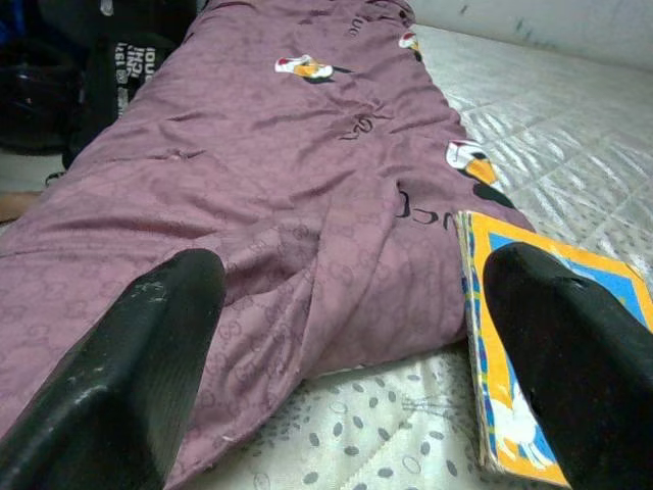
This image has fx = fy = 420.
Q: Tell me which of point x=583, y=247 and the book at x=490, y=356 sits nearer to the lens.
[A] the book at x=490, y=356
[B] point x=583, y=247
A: A
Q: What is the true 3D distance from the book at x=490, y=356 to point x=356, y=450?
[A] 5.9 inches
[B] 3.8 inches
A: B
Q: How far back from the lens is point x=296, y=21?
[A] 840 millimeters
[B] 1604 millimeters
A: A
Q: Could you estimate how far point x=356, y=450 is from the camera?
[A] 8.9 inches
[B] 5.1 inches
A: A
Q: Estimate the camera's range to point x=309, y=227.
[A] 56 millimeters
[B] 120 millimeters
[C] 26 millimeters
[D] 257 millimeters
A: D
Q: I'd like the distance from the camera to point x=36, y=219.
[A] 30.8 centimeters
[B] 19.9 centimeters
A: A
